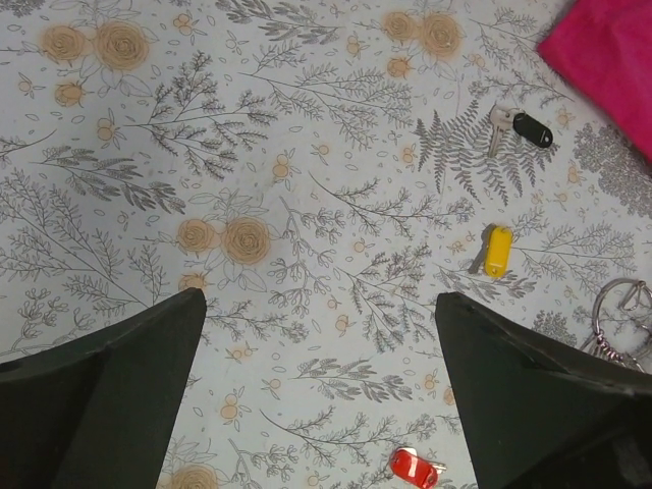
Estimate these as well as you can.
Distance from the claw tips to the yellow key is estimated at 0.27 meters.
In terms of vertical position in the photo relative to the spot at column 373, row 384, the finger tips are further up.
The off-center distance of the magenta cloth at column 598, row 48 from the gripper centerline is 0.27 meters to the right.
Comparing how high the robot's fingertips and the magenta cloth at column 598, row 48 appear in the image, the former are lower.
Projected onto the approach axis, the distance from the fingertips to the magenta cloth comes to 0.32 meters.
